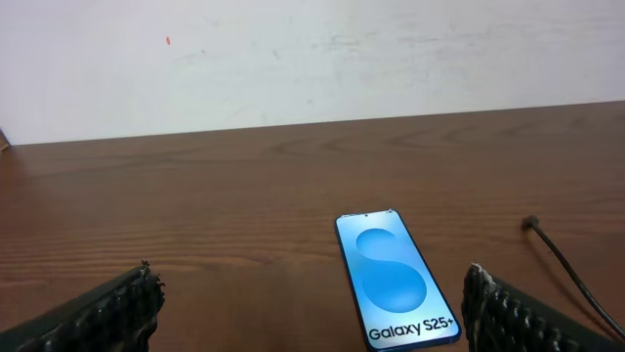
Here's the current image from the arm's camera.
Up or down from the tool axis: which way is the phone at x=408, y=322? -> down
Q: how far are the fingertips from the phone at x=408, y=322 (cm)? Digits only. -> 19.5
